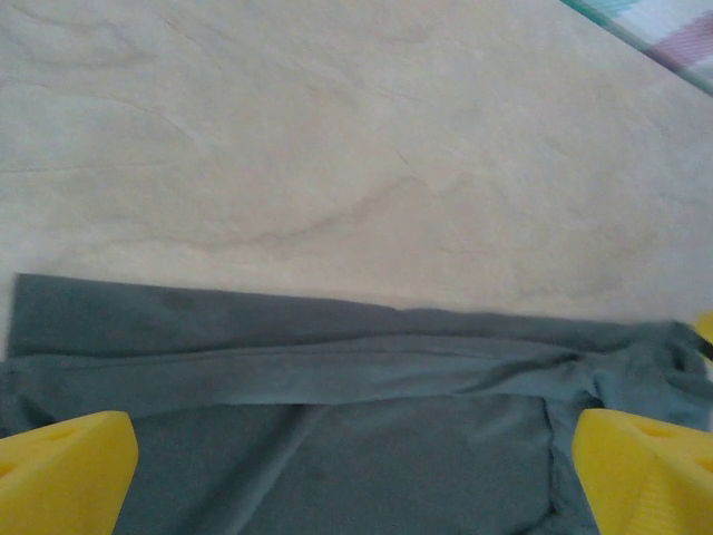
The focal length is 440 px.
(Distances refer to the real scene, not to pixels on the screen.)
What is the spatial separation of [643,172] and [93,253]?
0.57 metres

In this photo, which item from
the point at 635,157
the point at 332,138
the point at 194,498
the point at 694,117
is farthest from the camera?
the point at 694,117

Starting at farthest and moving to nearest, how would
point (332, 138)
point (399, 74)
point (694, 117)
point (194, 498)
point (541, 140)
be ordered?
1. point (694, 117)
2. point (541, 140)
3. point (399, 74)
4. point (332, 138)
5. point (194, 498)

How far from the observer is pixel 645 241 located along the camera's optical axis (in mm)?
489

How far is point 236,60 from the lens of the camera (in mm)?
290

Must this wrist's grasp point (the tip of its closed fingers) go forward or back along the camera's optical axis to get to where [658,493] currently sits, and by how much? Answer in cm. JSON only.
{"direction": "back", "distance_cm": 2.3}

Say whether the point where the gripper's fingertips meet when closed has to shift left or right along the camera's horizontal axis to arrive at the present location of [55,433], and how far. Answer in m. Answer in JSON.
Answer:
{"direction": "left", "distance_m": 0.056}

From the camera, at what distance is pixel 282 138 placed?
297mm

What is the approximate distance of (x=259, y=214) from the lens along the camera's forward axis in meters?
0.28

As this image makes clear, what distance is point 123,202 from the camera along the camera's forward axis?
0.802 feet

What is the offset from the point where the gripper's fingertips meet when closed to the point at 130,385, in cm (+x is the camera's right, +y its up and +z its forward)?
(-11.6, -2.6, 13.5)

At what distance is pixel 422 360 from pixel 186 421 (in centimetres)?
15.4

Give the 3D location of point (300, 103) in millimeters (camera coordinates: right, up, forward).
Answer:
(-35, 117, 308)

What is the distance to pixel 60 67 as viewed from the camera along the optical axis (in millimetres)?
240

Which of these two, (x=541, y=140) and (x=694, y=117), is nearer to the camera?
(x=541, y=140)

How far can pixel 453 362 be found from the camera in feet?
1.04

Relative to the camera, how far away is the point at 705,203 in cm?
56.9

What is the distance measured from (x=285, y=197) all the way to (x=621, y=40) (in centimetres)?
50.9

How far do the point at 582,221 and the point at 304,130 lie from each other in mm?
301

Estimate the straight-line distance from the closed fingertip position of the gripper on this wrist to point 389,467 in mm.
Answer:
222

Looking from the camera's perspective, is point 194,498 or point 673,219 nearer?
point 194,498

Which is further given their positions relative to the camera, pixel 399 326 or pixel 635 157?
pixel 635 157

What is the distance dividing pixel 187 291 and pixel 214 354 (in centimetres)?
4.0

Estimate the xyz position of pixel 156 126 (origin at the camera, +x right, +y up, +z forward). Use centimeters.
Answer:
(-11.6, 8.5, 26.0)

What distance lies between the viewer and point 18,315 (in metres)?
0.21

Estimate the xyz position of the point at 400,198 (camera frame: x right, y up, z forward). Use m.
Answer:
(0.039, 0.054, 0.336)

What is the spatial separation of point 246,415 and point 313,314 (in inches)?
2.88
